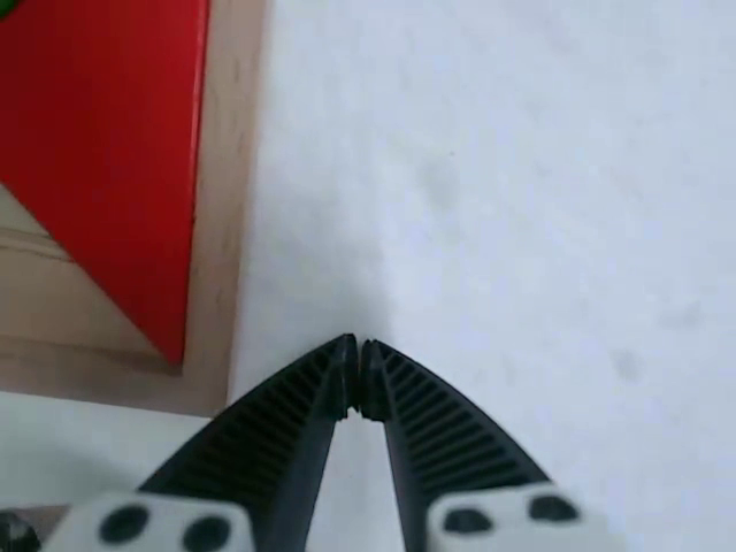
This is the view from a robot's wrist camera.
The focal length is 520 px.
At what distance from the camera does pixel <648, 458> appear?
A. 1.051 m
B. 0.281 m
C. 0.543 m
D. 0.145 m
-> D. 0.145 m
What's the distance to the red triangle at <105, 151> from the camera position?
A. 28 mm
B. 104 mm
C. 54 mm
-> B. 104 mm
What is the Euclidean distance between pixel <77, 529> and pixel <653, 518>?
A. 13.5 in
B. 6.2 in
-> B. 6.2 in
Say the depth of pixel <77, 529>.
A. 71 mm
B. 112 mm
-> A. 71 mm
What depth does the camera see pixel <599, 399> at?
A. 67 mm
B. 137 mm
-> B. 137 mm
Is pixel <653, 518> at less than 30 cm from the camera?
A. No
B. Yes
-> B. Yes
